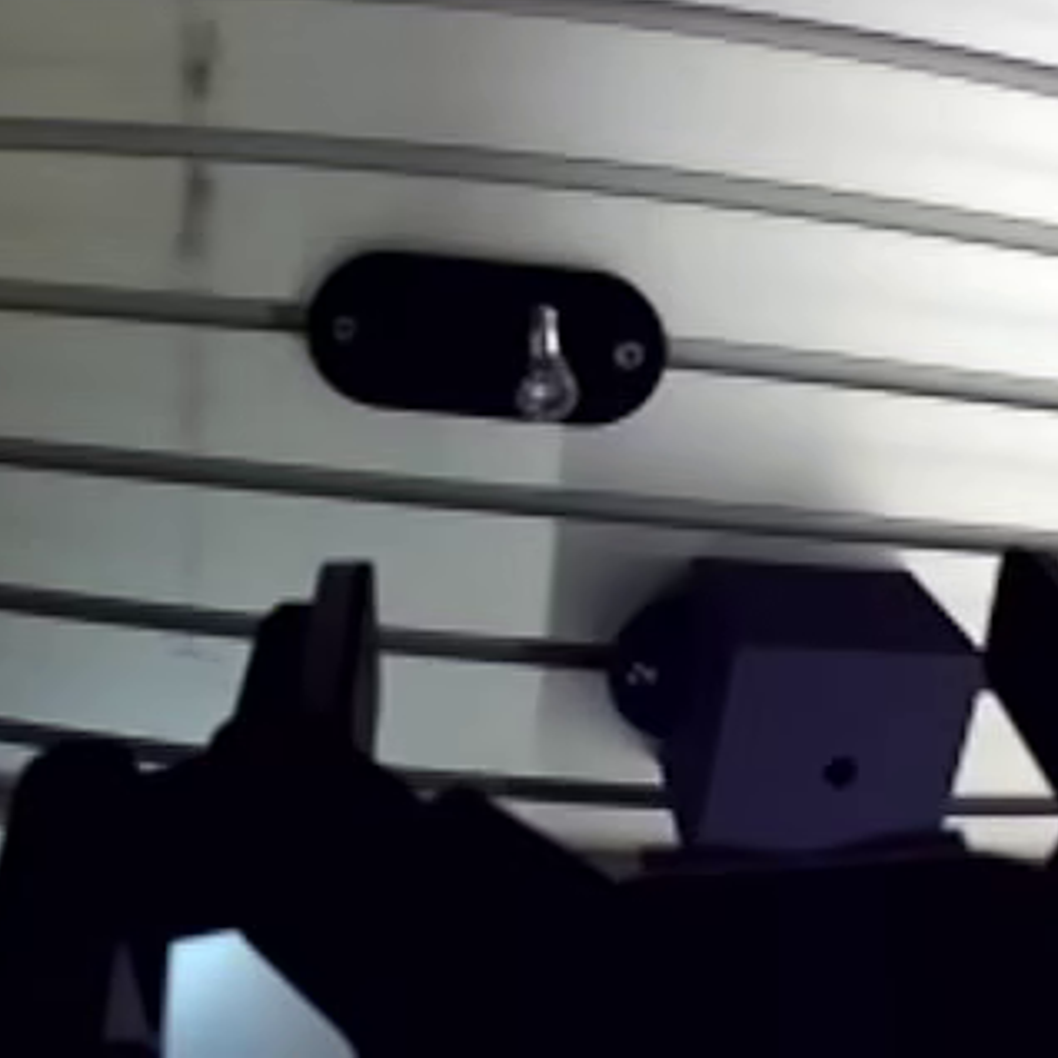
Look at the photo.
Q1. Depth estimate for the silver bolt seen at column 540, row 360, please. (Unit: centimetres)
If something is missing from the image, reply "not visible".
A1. 35.1

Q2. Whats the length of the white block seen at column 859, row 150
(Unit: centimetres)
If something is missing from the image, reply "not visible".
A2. not visible

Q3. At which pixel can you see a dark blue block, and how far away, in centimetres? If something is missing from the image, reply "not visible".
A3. column 810, row 723, 33.2cm

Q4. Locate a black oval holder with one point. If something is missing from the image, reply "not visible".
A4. column 394, row 334

